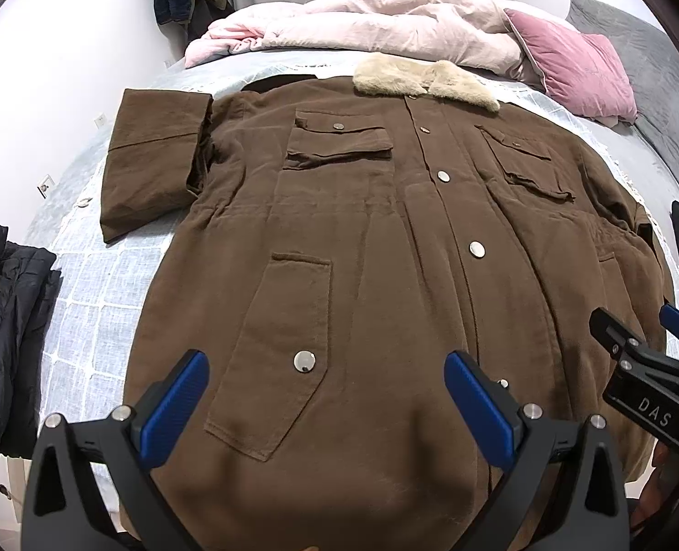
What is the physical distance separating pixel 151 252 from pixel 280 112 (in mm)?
242

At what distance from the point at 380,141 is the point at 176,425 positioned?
314mm

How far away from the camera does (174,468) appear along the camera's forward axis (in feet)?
0.375

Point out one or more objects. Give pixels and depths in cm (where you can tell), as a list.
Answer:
- brown coat [359,242]: 21.7 cm
- bed [85,306]

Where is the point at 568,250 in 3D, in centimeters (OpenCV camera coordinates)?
(23.3, -2.6, 21.3)

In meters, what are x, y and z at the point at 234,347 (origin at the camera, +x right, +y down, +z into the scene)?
(-0.068, 0.046, 0.168)

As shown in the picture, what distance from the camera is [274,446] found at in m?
0.132

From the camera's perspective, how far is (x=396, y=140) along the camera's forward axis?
30.1 cm

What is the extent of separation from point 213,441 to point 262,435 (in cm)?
3.1

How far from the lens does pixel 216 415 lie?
138 millimetres

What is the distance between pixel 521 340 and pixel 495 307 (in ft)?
0.107

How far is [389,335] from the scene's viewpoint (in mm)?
174

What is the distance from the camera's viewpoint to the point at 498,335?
0.566 ft

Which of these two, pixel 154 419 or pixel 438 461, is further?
pixel 438 461

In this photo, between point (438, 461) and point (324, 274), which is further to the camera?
point (324, 274)

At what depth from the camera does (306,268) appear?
20.4cm

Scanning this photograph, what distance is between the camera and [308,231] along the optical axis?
221 mm

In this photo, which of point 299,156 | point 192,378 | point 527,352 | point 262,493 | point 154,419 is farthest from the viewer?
point 299,156
